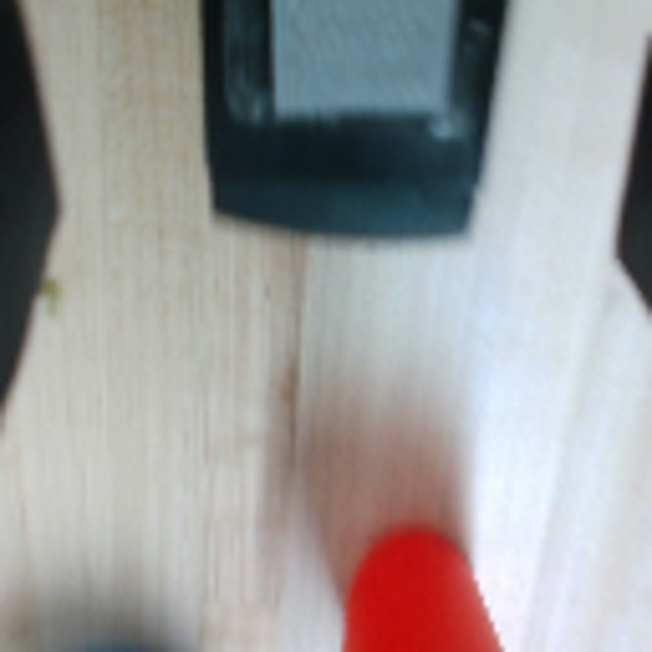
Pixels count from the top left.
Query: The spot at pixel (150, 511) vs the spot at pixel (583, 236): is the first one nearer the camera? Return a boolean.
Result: false
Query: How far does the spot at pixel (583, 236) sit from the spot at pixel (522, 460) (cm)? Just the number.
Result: 6.7
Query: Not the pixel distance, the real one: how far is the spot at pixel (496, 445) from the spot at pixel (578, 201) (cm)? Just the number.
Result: 7.2
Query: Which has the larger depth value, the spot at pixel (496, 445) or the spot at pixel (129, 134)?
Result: spot at pixel (496, 445)
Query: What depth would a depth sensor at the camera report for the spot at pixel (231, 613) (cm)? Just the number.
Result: 26.2
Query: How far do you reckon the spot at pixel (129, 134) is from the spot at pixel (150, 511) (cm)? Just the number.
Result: 11.0
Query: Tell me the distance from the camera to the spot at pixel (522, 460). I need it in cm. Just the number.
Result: 23.8
